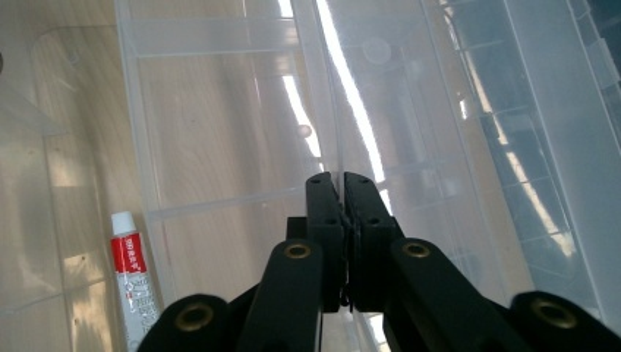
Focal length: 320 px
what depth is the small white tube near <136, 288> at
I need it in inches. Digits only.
9.0
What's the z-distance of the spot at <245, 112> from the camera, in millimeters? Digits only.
295
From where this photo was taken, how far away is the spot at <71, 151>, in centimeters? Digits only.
25.0
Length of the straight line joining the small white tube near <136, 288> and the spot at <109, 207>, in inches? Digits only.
2.7
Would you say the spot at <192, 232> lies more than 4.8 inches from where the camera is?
yes
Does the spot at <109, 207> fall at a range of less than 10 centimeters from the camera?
no
